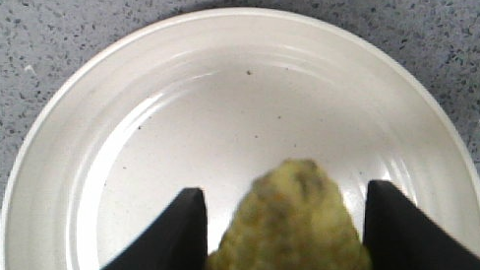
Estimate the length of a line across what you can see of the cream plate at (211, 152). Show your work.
Actual size ≈ 18.6 cm
Endpoints: (10, 178), (450, 123)
Size in the image = sqrt((450 - 10)^2 + (178 - 123)^2) = 443 px
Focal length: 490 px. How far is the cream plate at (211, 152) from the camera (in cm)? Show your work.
Distance from the camera = focal length * actual size / size in the image = 490 * 18.6 / 443 = 20.6 cm
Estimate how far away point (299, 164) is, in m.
0.109
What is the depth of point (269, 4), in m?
0.229
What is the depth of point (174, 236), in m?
0.092
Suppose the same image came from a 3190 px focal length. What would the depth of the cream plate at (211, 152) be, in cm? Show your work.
Distance from the camera = focal length * actual size / size in the image = 3190 * 18.6 / 443 = 133.9 cm
